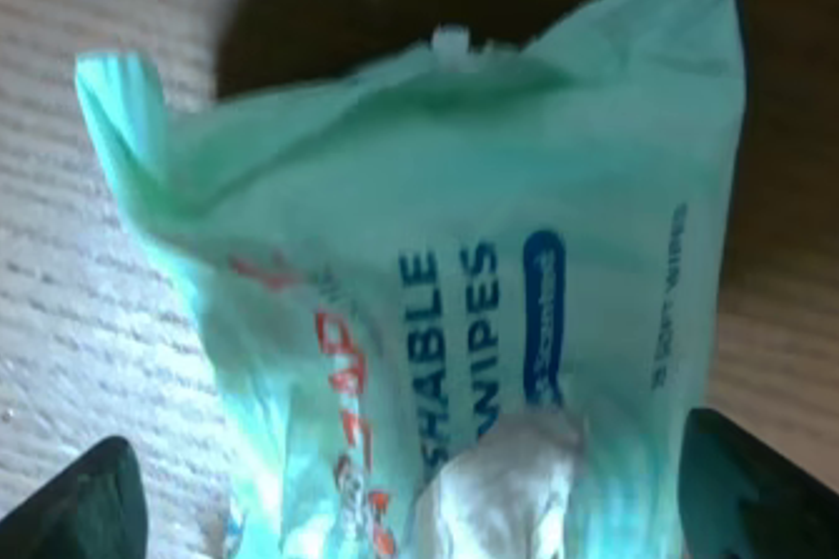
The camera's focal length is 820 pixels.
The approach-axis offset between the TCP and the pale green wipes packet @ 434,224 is 0.7 centimeters.
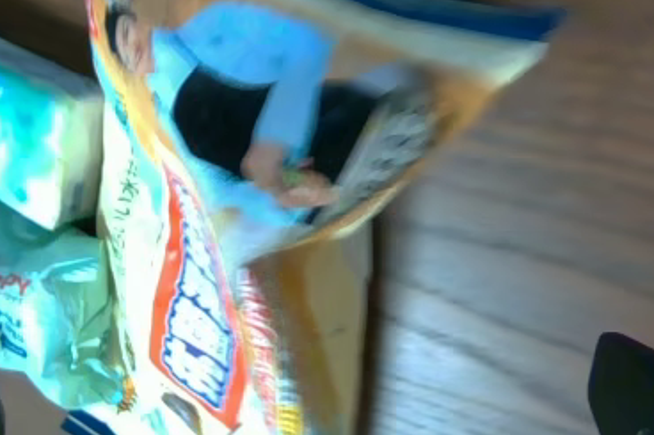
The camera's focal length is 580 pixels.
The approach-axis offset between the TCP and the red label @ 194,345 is 7.7 centimeters.
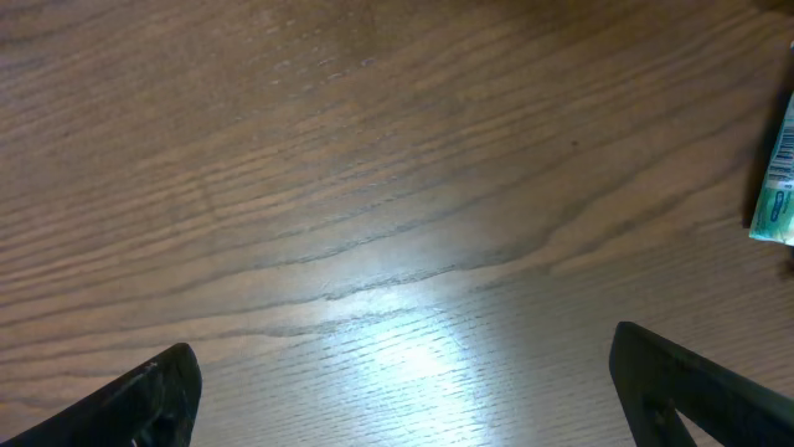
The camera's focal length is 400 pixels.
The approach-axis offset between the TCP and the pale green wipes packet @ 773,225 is 10.8 centimeters.
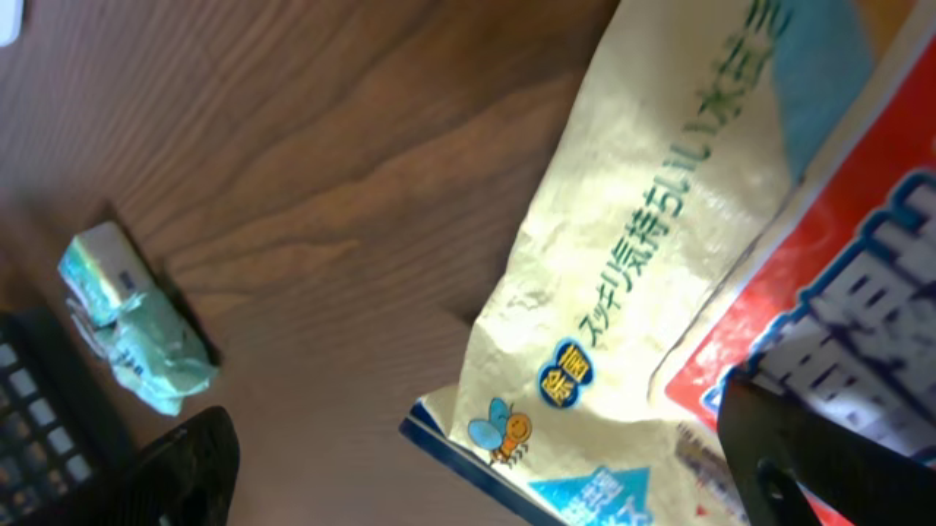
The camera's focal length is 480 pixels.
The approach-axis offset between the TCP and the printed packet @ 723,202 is 0.9 centimeters.
